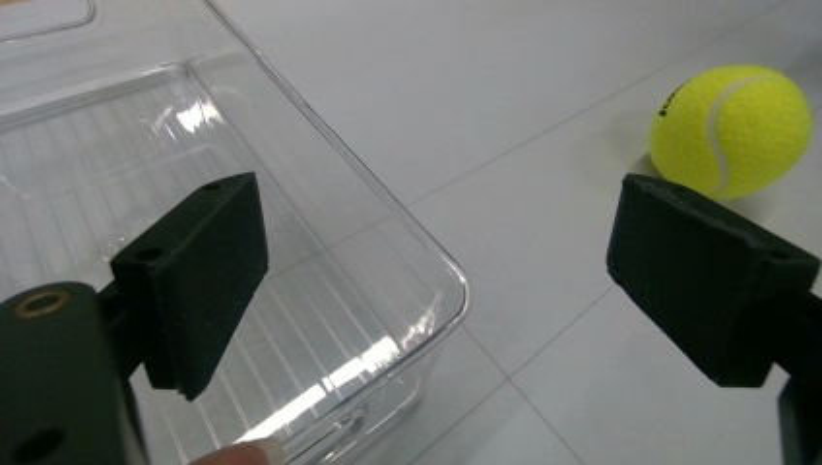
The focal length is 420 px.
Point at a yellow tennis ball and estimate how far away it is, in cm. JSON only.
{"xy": [731, 126], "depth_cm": 19.3}
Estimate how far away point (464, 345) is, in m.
0.170
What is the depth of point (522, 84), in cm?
28.6
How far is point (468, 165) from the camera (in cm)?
23.2
